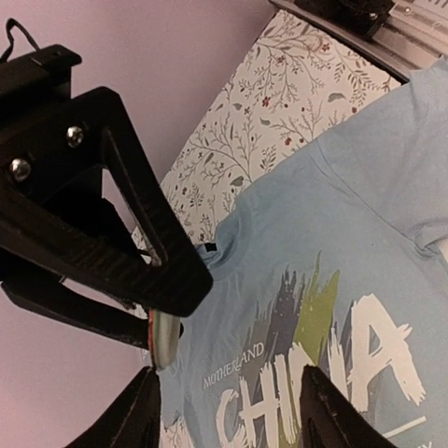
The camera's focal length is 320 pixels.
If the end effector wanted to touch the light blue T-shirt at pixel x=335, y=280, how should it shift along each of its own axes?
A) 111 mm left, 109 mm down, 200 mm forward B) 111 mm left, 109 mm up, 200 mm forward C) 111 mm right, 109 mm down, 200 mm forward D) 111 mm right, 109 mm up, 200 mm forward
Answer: C)
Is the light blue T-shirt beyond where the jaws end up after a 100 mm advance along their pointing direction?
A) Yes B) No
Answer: A)
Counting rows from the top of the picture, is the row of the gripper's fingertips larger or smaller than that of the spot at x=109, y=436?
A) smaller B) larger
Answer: A)
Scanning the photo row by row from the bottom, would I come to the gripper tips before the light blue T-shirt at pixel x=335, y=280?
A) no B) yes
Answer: B)
